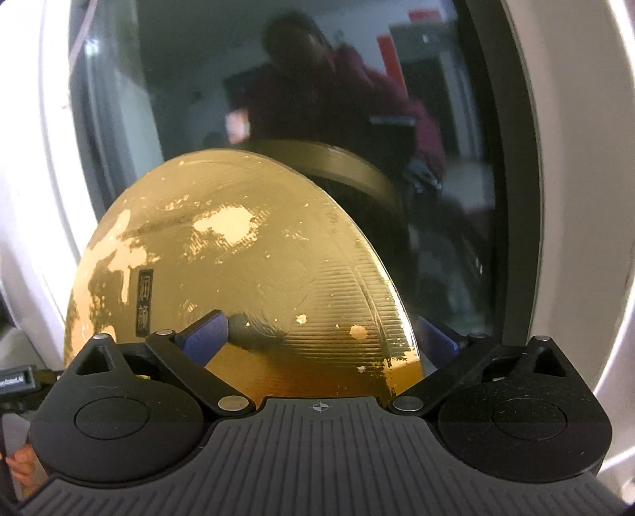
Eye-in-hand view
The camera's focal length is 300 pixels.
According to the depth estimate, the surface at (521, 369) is 6.4 cm from the camera.
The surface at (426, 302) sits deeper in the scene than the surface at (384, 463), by 22.9 cm.
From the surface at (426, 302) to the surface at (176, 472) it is 26.6 cm.
